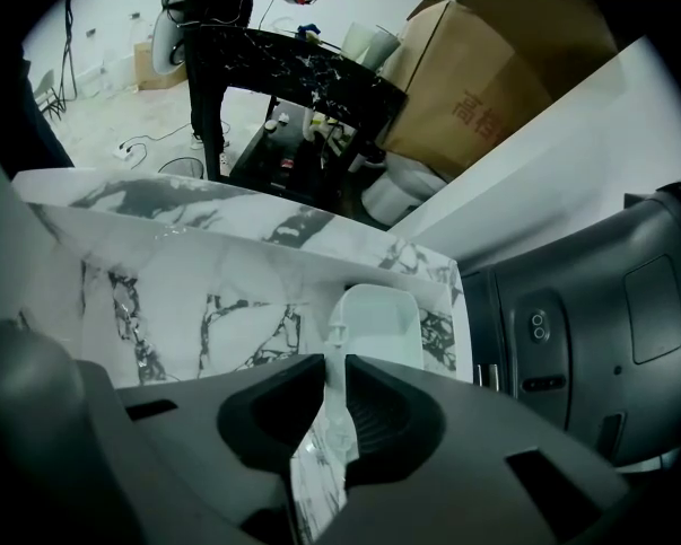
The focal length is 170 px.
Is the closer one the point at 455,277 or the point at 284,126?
the point at 455,277

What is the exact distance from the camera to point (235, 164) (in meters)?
0.559

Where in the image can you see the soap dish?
(378, 322)

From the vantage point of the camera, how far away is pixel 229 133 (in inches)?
39.66

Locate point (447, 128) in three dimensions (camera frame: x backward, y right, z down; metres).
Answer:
(-0.339, 0.299, -0.399)

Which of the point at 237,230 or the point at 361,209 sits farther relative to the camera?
the point at 361,209

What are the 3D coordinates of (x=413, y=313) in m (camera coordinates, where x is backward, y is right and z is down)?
(-0.140, 0.064, 0.036)

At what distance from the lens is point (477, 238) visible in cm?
48.6

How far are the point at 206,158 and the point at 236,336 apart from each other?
61.8 centimetres

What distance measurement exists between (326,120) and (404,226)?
76.7 centimetres

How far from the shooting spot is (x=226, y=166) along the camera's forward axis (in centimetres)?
53.6

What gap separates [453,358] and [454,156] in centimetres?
58.2

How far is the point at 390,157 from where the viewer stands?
633mm

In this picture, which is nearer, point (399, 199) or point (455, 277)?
point (455, 277)

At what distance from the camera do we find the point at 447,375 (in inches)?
4.39

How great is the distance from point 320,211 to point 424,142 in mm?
522

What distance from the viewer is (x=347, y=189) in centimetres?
91.5

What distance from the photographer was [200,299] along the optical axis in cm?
17.8
